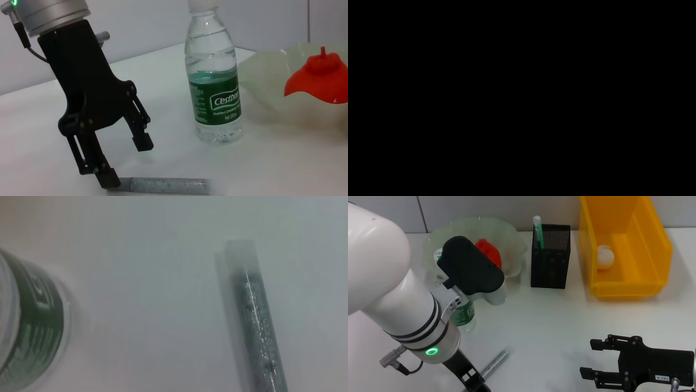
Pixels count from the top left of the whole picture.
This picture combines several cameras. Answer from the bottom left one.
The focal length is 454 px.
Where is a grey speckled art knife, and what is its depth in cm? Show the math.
Position in the image: (257, 333)
Opposite edges: (243, 331), (272, 325)
Size in pixels = √((272 - 243)² + (331 - 325)²) = 30 px
True size ≈ 1.4 cm
Depth = focal length × true size / size in pixels = 454 × 1.4 / 30 = 21.2 cm
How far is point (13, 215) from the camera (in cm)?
23.7
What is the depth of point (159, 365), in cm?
21.9
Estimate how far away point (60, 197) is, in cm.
24.0
